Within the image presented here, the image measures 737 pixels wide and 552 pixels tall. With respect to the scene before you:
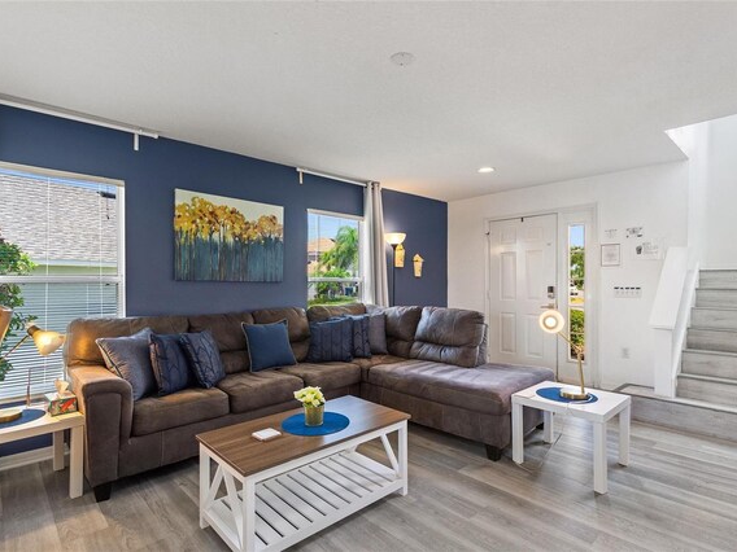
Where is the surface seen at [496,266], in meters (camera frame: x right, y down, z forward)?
(1.76, -0.13, 5.62)

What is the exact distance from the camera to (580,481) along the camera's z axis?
2.51 m

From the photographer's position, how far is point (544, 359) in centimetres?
516

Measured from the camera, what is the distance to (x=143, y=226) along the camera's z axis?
332 centimetres

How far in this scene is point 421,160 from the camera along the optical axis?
4.05m

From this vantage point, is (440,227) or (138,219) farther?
(440,227)

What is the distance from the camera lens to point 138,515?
217cm

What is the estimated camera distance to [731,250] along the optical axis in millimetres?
4569

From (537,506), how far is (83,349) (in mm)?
3013

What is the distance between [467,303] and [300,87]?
13.6ft

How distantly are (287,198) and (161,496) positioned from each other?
2858 millimetres

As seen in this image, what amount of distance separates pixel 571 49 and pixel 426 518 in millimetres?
2544

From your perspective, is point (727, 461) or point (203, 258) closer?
point (727, 461)

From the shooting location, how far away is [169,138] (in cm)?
344

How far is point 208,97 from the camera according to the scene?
106 inches

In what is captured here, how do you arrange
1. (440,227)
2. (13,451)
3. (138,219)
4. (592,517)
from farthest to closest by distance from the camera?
(440,227) > (138,219) > (13,451) > (592,517)

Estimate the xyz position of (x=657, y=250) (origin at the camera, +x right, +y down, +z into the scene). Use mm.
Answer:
(2986, -262, 4246)

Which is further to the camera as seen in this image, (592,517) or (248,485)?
(592,517)

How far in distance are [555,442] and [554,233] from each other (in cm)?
278

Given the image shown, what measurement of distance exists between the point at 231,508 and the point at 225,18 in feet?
7.57

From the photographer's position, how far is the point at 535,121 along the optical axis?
121 inches

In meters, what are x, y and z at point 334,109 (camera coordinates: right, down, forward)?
(-0.24, -1.17, 2.86)

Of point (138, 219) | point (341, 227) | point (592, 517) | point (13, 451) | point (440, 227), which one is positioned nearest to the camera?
point (592, 517)
